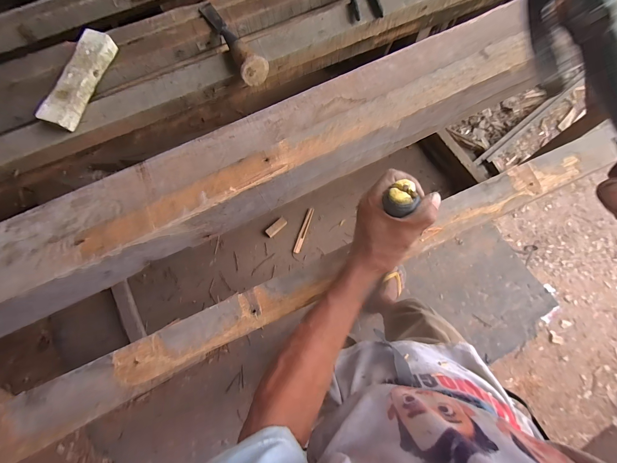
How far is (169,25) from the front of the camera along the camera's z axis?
20.95 inches

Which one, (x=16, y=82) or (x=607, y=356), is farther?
(x=607, y=356)

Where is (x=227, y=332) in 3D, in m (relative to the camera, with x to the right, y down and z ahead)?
(-0.114, 0.144, 0.381)

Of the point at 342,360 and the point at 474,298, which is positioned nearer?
the point at 342,360

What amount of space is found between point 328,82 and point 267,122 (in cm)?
14.6

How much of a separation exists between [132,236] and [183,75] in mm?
318

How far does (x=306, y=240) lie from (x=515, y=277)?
100.0cm

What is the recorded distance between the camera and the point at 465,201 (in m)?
0.409

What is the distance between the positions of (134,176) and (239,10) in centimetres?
39.0

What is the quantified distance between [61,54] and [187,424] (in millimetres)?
1300

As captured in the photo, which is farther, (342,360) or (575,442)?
(575,442)

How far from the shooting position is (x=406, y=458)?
0.843 feet

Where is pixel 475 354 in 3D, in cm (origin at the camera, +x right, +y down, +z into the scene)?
(30.6, 22.6, 49.3)

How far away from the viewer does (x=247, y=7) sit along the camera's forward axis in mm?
540

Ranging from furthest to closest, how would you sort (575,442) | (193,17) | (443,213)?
(575,442), (193,17), (443,213)

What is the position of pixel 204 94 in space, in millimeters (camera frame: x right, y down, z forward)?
(-202, -265, 520)

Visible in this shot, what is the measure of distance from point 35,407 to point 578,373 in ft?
5.797

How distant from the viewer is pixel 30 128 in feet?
1.505

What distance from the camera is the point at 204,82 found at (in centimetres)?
50.7

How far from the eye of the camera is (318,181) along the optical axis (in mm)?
498

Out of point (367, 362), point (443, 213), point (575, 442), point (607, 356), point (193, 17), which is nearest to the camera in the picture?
point (443, 213)

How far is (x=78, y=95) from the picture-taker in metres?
0.467

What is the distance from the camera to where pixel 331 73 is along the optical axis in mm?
1482
